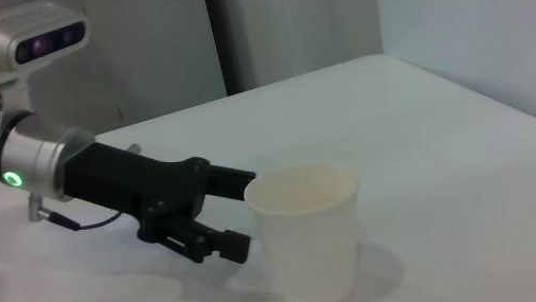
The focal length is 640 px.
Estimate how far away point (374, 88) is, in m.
0.79
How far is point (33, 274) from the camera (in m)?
0.53
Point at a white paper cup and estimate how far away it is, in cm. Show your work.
Location: (304, 255)
Edges: (262, 236), (357, 236)
Span in pixels = 357 - 262 = 95 px
Real span ≈ 6.4 cm
Distance from the camera = focal length · real span / span in pixels = 640 · 6.4 / 95 = 43.1 cm
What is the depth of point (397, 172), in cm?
59.2
